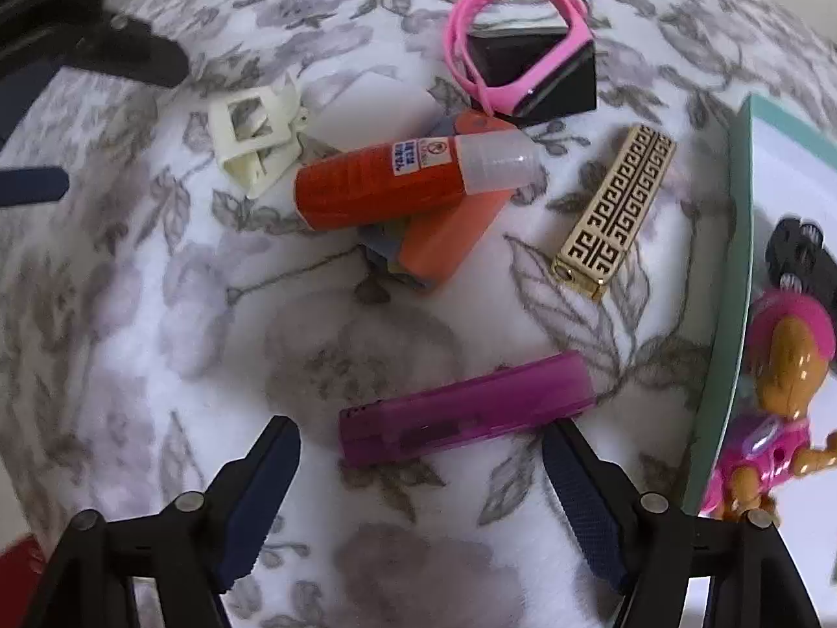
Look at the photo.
[request] Suppose a bug flipped the camera feed horizontally. Would the purple lighter at pixel column 524, row 397 then show up to the right or left of the orange glue bottle at pixel column 376, row 183?
[1] left
[2] right
[reply] 1
[request] To decrease the gap between the orange glue bottle at pixel column 376, row 183 and the purple lighter at pixel column 524, row 397 by moving only the orange glue bottle at pixel column 376, row 183, do I sweep it right or left in the image?
[1] left
[2] right
[reply] 2
